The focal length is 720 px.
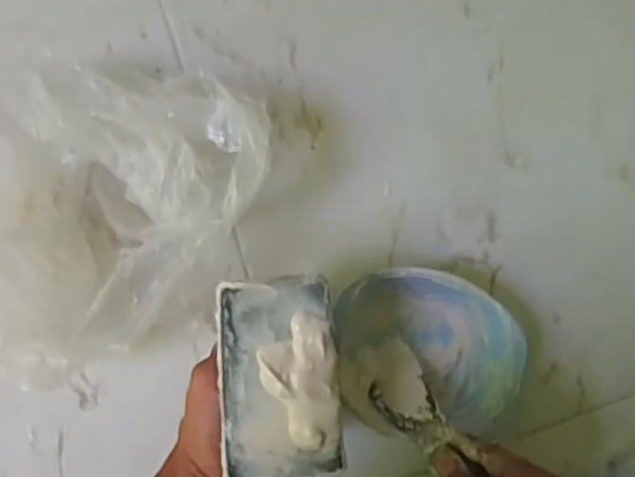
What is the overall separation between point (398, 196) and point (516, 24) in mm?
186

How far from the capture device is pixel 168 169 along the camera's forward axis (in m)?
0.474

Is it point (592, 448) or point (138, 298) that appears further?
point (592, 448)

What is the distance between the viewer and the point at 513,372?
537 millimetres

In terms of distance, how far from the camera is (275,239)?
0.569 meters

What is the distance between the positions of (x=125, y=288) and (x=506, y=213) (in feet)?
1.026

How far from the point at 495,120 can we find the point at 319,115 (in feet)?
0.486

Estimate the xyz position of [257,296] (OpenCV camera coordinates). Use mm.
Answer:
(-37, 35, 440)

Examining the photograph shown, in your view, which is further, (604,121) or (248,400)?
(604,121)

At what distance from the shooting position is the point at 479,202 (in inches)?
23.51

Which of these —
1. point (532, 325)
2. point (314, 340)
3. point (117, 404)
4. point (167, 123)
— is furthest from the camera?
point (532, 325)

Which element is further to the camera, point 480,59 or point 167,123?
point 480,59

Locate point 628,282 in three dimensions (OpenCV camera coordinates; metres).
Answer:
(0.261, 0.036, 0.612)

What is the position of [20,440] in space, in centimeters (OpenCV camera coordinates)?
(-21.8, 14.8, 52.4)

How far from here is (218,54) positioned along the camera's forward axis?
0.581m

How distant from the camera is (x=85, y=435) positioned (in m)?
0.534

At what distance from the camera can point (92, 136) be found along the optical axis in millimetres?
480

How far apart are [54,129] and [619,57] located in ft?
1.546

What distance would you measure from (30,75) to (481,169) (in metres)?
0.355

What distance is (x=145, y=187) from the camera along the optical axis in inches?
19.22

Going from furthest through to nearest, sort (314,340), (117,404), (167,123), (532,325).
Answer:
(532,325)
(117,404)
(167,123)
(314,340)

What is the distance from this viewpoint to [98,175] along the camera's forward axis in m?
0.549

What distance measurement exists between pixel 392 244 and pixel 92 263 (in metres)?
0.235
